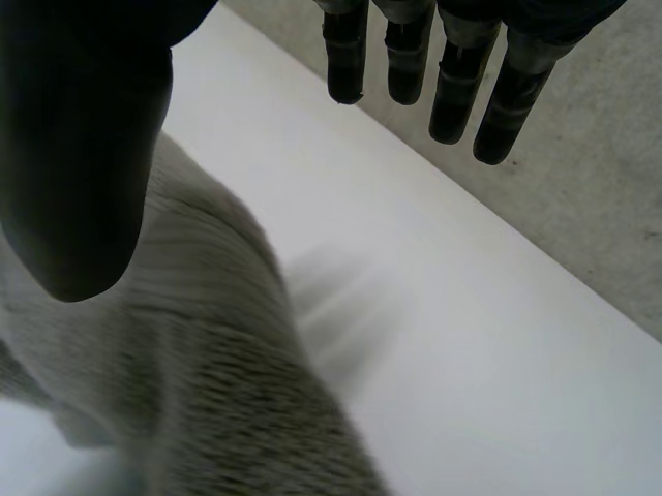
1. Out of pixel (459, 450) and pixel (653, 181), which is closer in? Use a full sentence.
From the camera's viewpoint, the closer of pixel (459, 450) and pixel (653, 181) is pixel (459, 450).
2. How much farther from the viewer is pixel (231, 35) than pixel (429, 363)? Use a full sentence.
Relative to the camera, pixel (231, 35) is deeper than pixel (429, 363) by 14.3 inches.
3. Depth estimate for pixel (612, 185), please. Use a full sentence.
The z-distance from the camera to pixel (612, 185) is 21.8 inches.
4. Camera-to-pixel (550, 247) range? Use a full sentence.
The distance from the camera to pixel (550, 247) comes out to 24.3 inches.
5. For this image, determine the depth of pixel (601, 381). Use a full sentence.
Looking through the camera, pixel (601, 381) is about 16.0 inches away.
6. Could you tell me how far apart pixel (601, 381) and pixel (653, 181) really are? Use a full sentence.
The 3D distance between pixel (601, 381) and pixel (653, 181) comes to 11.6 inches.
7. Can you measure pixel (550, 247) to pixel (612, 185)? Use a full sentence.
The vector from pixel (550, 247) to pixel (612, 185) has a length of 4.7 inches.
